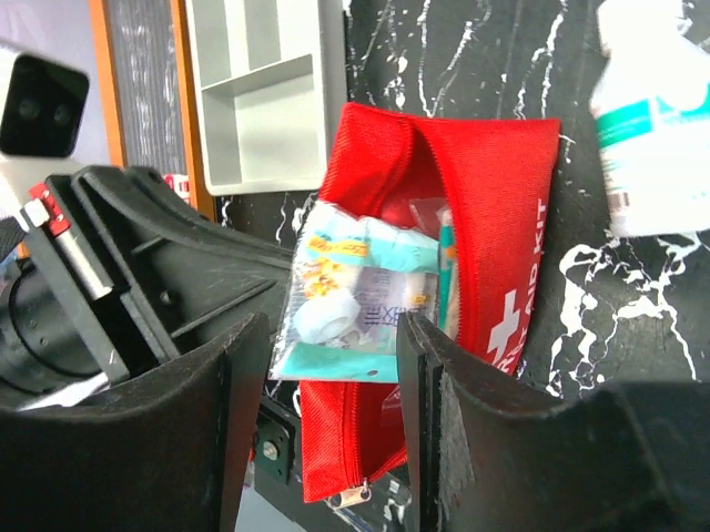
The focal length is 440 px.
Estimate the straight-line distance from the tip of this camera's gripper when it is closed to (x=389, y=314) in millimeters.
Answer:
37

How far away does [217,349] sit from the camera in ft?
0.339

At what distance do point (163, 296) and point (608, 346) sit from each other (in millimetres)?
224

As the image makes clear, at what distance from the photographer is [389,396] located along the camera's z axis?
21.3 centimetres

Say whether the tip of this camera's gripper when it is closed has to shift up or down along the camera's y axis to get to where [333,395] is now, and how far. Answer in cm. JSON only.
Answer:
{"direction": "down", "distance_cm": 3.9}

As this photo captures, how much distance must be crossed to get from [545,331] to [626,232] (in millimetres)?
87

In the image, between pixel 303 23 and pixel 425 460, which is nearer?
pixel 425 460

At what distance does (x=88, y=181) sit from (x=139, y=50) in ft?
1.244

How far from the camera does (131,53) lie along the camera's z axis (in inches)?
18.64

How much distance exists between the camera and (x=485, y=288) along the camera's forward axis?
17.1cm

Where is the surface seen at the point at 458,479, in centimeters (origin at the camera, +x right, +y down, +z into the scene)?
(1.7, 3.5, 7.3)

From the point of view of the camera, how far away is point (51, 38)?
19.57 inches

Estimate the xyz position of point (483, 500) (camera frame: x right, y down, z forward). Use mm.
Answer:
(19, 35, 66)

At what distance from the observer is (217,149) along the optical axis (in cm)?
37.9

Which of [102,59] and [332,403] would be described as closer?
[332,403]

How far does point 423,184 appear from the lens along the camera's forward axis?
0.181 meters

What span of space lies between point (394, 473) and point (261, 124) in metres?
0.309

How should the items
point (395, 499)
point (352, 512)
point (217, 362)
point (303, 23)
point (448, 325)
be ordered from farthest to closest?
point (352, 512) > point (395, 499) > point (303, 23) > point (448, 325) > point (217, 362)

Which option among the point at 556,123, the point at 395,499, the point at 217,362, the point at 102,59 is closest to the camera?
the point at 217,362

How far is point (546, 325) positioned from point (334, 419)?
13.6 centimetres

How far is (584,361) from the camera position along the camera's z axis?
241 millimetres

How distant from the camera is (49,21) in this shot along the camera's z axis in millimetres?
490

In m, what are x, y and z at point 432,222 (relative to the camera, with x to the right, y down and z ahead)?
(0.033, -0.021, 0.187)

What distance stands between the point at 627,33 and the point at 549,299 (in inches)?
5.27

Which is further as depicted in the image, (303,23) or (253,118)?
(253,118)

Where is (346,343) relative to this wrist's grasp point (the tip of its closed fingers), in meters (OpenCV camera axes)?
(0.005, 0.012, 0.022)

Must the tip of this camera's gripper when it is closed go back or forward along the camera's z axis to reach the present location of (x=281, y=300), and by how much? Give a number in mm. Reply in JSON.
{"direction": "forward", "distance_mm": 41}
